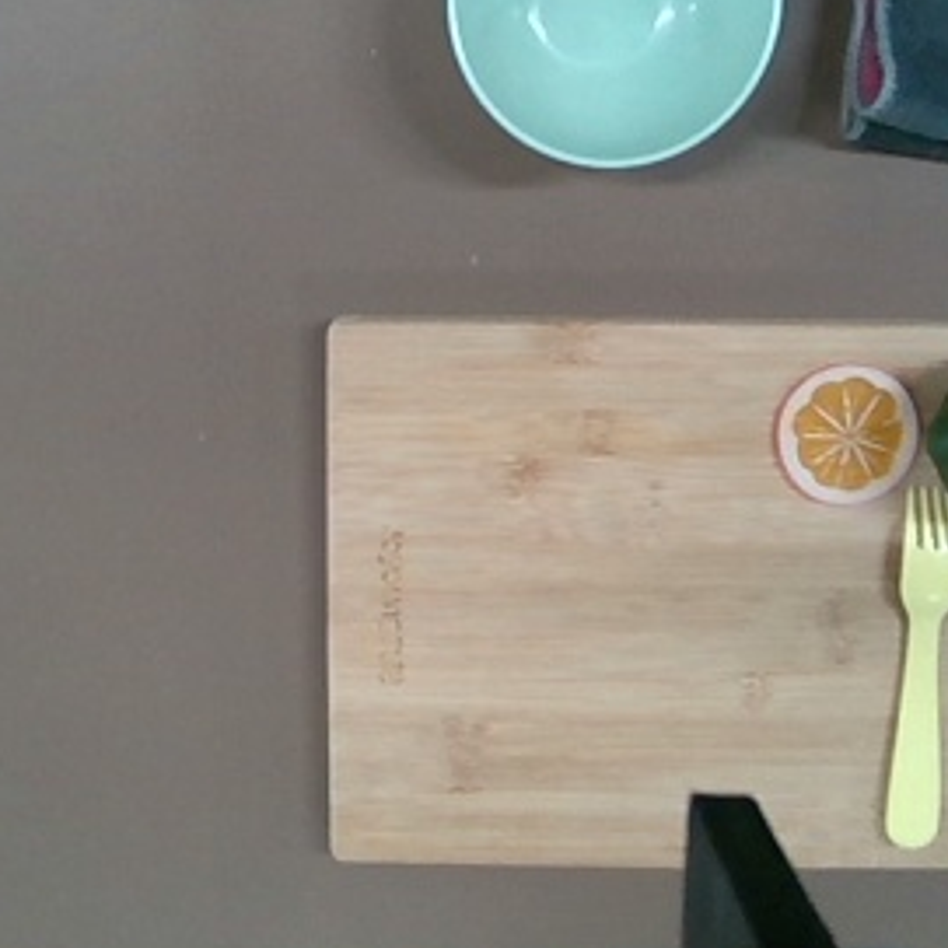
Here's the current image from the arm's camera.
1. will need to grip the orange slice, how wide is it
About 5.6 centimeters across.
2. Find the depth of the orange slice.
Roughly 54.5 centimeters.
3. how far the orange slice at <851, 418> from the fork at <928, 522>
Looks like 5.4 centimeters.
4. How much distance separates the camera from the cutting board?
About 56.8 centimeters.
5. Camera distance of the fork at <928, 522>?
It's 54.9 centimeters away.
